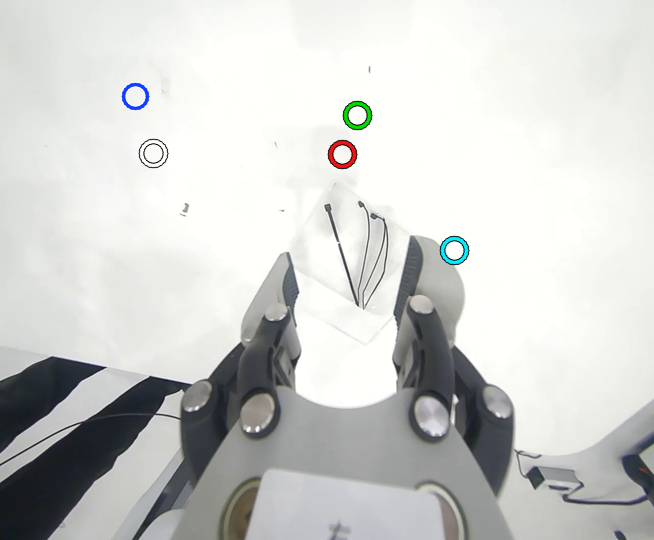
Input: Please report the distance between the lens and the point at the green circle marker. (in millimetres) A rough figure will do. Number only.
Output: 155
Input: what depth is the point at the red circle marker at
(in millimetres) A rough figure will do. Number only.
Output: 165
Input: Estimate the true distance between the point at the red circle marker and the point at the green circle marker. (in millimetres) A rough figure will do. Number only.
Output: 27
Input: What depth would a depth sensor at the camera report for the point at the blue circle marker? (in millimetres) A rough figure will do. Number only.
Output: 152
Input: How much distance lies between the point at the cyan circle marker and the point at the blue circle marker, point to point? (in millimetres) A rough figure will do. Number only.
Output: 259
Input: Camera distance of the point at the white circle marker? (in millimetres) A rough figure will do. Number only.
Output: 166
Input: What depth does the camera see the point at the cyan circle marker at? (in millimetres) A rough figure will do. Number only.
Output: 194
